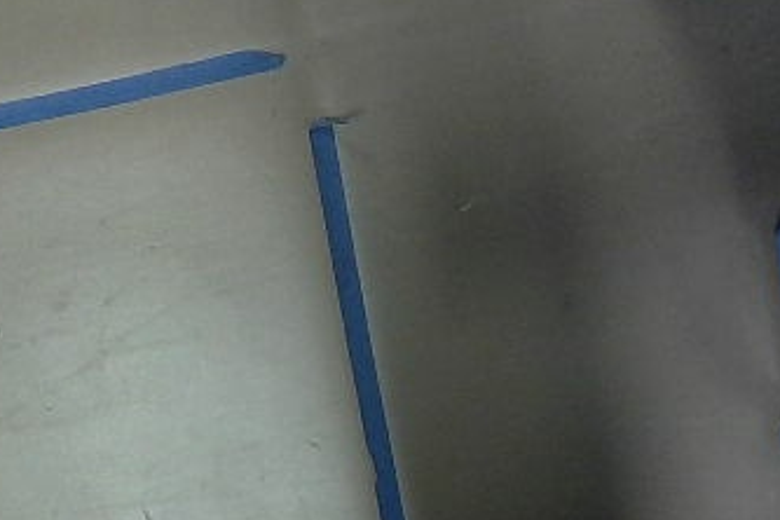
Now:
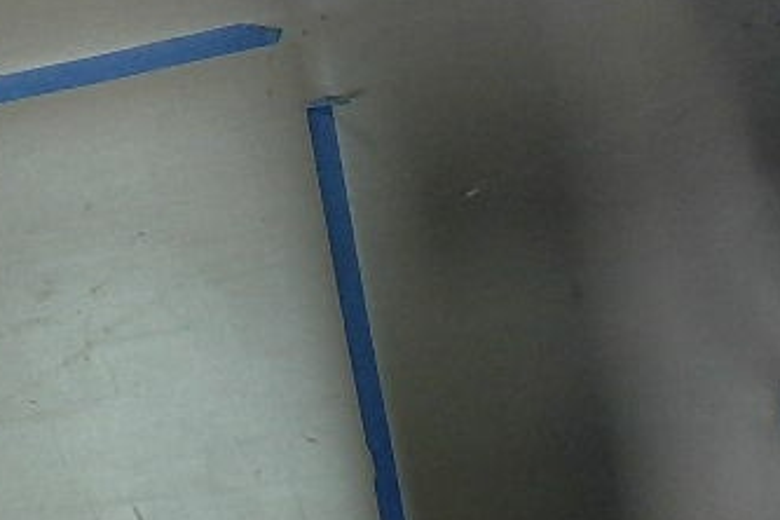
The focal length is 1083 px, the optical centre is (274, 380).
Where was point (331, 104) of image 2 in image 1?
[332, 124]
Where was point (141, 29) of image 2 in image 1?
[154, 55]
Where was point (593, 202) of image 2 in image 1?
[581, 216]
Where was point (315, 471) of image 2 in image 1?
[318, 476]
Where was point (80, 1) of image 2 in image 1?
[97, 29]
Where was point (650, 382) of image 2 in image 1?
[638, 389]
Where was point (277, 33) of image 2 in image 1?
[281, 59]
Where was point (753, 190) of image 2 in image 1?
[733, 205]
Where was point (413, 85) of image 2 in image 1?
[409, 107]
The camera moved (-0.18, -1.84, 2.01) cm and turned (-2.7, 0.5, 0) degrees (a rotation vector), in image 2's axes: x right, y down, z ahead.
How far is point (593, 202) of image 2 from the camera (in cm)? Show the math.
In image 1: (581, 216)
Lens distortion: small
With the camera's turn undone = (581, 216) rotated by (2.7, -0.5, 0) degrees = (573, 164)
Parallax in y = 164 - 202 = -38 px
Pixels from centre = 164 - 380 = -216 px
Depth = (focal length * move down - pixels from centre * move ahead) / parallax = (1083 * (-1.84) - (-216) * 2.01) / (-38) = (-1992.72 - (-434.16)) / (-38) = -1558.56 / (-38) = 41.0 cm
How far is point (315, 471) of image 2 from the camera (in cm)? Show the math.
In image 1: (318, 476)
Lens distortion: small
With the camera's turn undone = (318, 476) rotated by (2.7, -0.5, 0) degrees = (308, 425)
Parallax in y = 425 - 471 = -46 px
Pixels from centre = 425 - 380 = 45 px
Depth = (focal length * move down - pixels from centre * move ahead) / parallax = (1083 * (-1.84) - 45 * 2.01) / (-46) = (-1992.72 - 90.45) / (-46) = -2083.17 / (-46) = 45.3 cm
